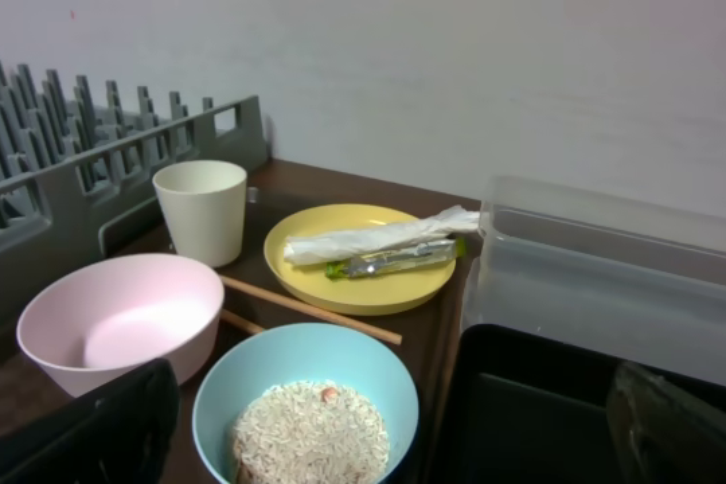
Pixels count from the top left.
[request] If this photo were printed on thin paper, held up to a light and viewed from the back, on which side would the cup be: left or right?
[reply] right
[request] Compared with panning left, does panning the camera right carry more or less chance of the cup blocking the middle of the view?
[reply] less
